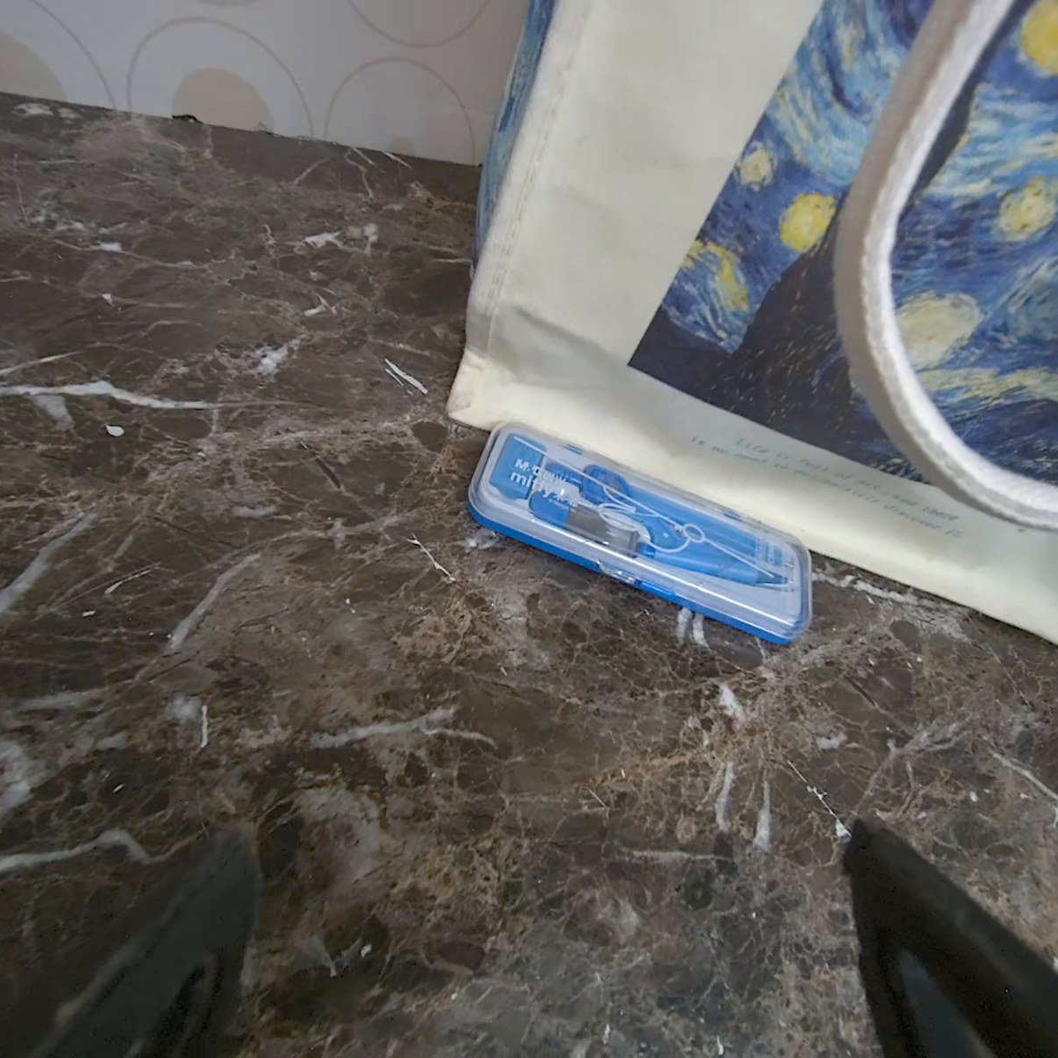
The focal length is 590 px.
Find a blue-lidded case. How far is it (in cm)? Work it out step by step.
Pixel: (552, 494)
Edge pixels: (479, 465), (811, 602)
Size in the image = √((811 − 479)² + (602 − 465)²) = 359 px
Actual size ≈ 15.7 cm
Distance from the camera = focal length × actual size ÷ size in the image = 590 × 15.7 ÷ 359 = 25.8 cm
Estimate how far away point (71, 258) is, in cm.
26.6
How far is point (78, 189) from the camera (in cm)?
29.0
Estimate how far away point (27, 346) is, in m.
0.24
